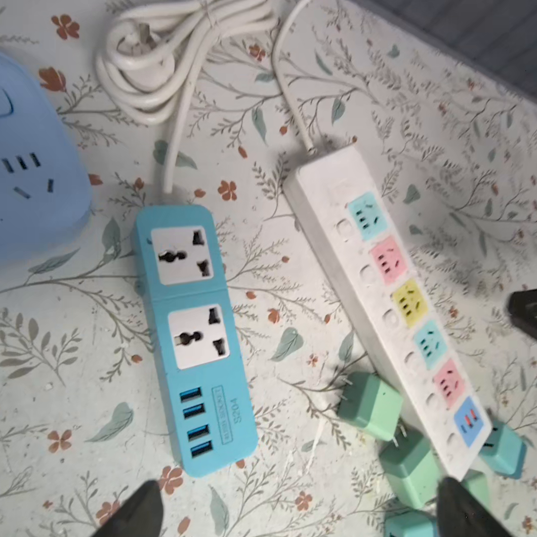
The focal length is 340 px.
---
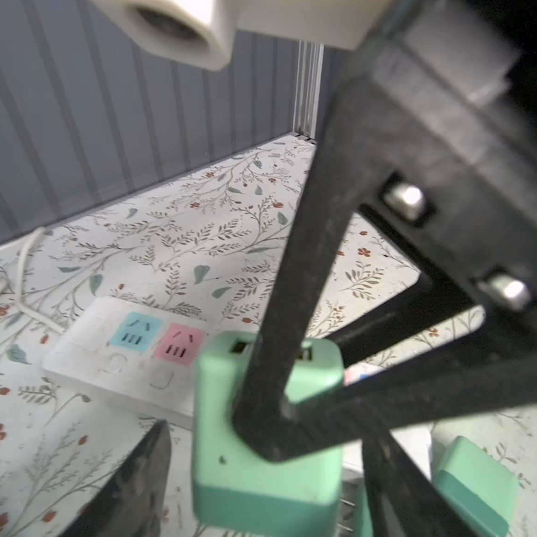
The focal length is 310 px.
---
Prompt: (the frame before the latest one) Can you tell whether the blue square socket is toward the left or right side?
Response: right

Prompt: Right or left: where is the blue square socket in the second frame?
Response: left

